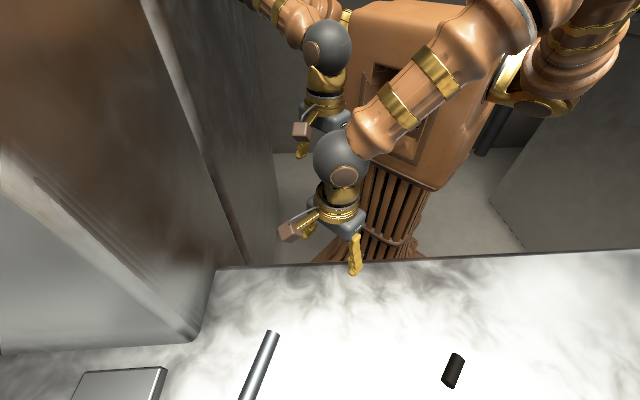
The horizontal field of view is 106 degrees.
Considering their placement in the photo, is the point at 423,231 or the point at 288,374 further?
the point at 423,231

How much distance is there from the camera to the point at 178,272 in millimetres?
316

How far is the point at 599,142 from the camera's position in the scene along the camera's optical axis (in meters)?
1.086

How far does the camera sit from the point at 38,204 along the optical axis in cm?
15.9

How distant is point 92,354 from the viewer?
1.146ft

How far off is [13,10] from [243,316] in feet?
1.273

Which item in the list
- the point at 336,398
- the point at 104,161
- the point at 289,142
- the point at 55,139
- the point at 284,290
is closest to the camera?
the point at 55,139

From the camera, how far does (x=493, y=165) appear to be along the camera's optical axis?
208.2 cm

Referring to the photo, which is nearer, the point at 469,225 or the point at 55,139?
the point at 55,139

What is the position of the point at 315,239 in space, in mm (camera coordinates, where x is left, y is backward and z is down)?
(28, -1525, 246)

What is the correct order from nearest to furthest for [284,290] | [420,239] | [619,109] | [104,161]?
[104,161] < [284,290] < [619,109] < [420,239]

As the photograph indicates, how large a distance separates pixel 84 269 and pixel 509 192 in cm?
197.6

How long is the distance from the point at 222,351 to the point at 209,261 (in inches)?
5.44

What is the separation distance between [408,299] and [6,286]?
0.476 metres

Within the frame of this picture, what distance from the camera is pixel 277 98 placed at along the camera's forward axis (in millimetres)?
1824

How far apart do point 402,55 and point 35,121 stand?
1.779ft

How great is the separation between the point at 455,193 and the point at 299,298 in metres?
1.780

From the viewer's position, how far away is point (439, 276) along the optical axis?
440 mm

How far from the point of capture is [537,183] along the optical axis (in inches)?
54.51

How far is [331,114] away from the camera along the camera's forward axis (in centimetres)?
40.0

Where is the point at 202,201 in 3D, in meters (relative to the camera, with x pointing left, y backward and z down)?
(0.190, -0.396, 0.002)

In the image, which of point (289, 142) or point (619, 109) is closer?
point (619, 109)

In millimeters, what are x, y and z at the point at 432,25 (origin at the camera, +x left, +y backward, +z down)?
(-202, -440, -313)
